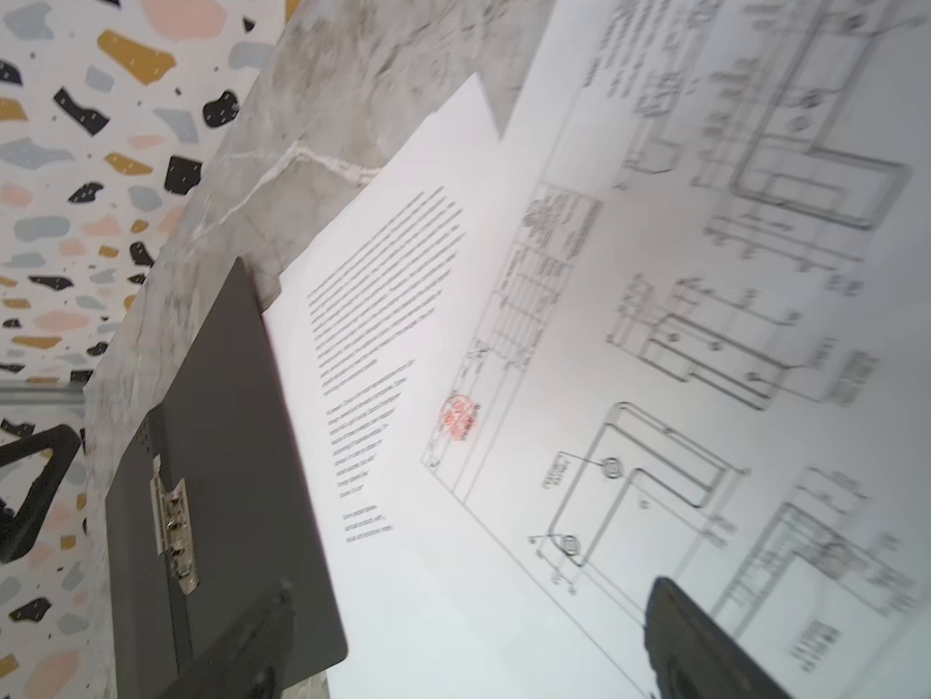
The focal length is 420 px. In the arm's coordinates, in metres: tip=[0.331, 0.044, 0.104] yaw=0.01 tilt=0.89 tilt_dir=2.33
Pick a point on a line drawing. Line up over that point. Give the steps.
Line drawing: pixel (650, 490)
Going straight down, the gripper lands at: (616, 525)
Gap right in the image ~ 0.014 m
Gap up in the image ~ 0.014 m
Image right, in the arm's axes = (cos(yaw), sin(yaw)) = (cos(0.01), sin(0.01)) = (1.000, 0.010)
Image up, in the arm's axes = (-sin(yaw), cos(yaw)) = (-0.010, 1.000)
Move = gap right * image right + gap up * image up = 0.014 * (1.000, 0.010) + 0.014 * (-0.010, 1.000) = (0.014, 0.014) m
Target = tip + move = (0.331, 0.044) + (0.014, 0.014) = (0.345, 0.058) m
Distance to move = sqrt(0.014**2 + 0.014**2) = 0.01980 m
Lined up already (within 0.02 m)? 0.01980 < 0.02, so yes
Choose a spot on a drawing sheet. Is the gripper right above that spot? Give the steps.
Drawing sheet: pixel (751, 387)
Going straight down, the gripper lands at: (616, 525)
Gap right in the image ~ 0.047 m
Gap up in the image ~ 0.048 m
Image right, in the arm's axes = (cos(yaw), sin(yaw)) = (cos(0.01), sin(0.01)) = (1.000, 0.010)
Image up, in the arm's axes = (-sin(yaw), cos(yaw)) = (-0.010, 1.000)
Move = gap right * image right + gap up * image up = 0.047 * (1.000, 0.010) + 0.048 * (-0.010, 1.000) = (0.047, 0.048) m
Target = tip + move = (0.331, 0.044) + (0.047, 0.048) = (0.378, 0.092) m
Distance to move = sqrt(0.047**2 + 0.048**2) = 0.067 m
Lined up (within 0.02 m)? 0.067 >= 0.02, so no
